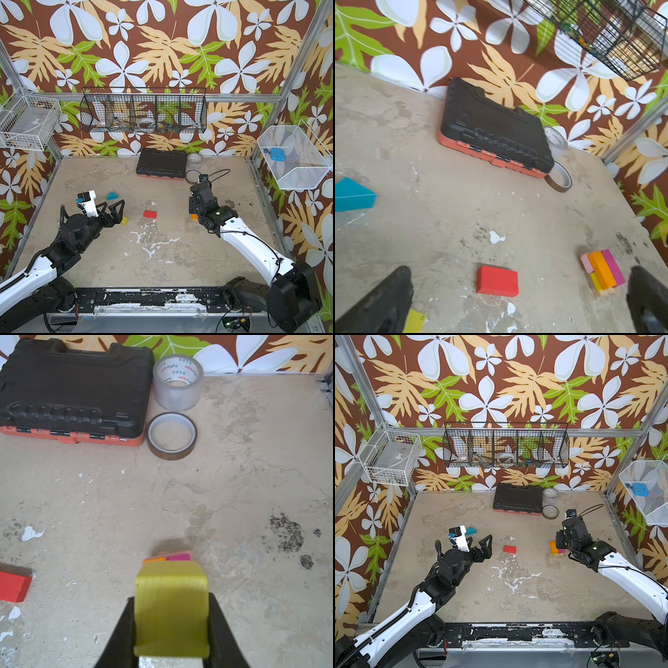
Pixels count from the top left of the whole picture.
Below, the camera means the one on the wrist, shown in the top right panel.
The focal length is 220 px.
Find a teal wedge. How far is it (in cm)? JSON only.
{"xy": [344, 198], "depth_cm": 25.6}
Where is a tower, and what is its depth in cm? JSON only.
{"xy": [602, 269], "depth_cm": 39.9}
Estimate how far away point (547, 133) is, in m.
0.68
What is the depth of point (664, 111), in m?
0.78
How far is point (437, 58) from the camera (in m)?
0.50
